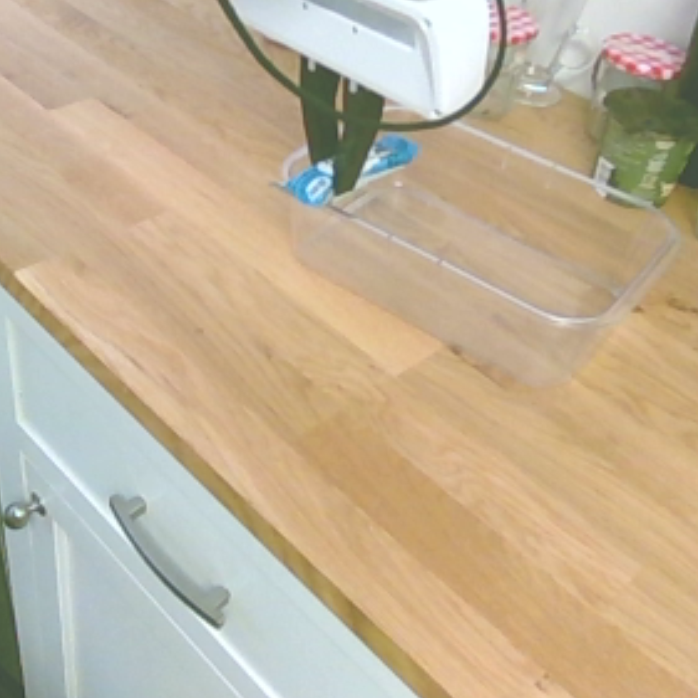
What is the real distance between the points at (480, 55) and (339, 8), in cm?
9.6
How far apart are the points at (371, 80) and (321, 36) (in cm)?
4.7
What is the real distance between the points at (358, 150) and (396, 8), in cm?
12.4
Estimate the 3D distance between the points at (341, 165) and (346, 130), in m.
0.028
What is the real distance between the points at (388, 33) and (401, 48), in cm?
1.2
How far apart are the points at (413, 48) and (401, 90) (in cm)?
3.0
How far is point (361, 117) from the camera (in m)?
0.644
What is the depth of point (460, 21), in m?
0.549
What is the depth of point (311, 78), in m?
0.659
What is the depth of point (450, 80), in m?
0.562
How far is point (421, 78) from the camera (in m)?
0.575
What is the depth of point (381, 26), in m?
0.586
